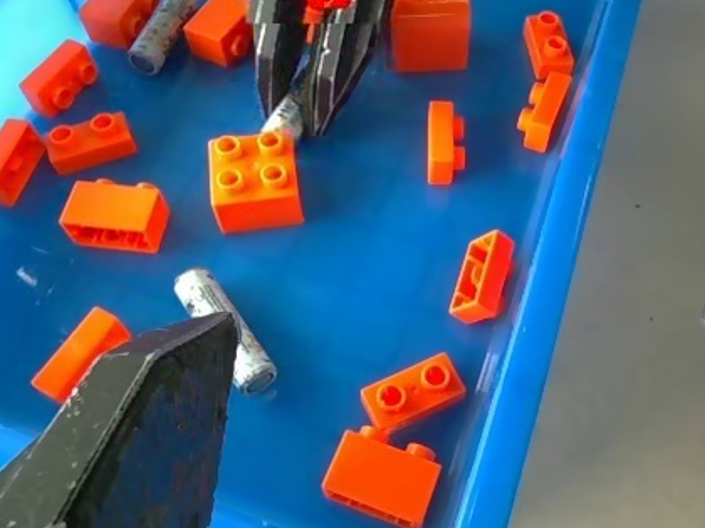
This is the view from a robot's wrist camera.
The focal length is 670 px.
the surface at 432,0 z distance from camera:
10.3 in
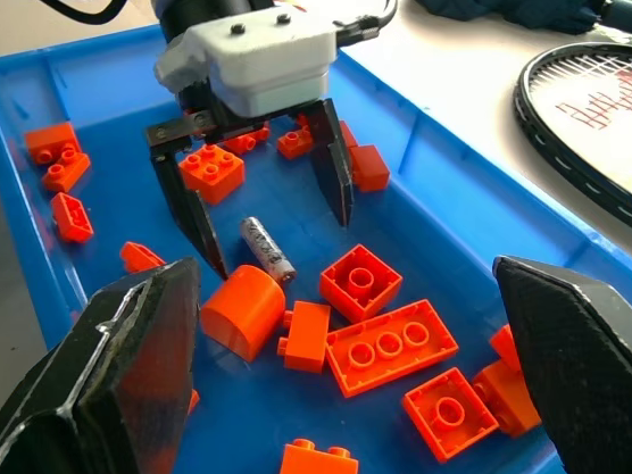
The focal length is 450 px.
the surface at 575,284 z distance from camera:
3.0 in
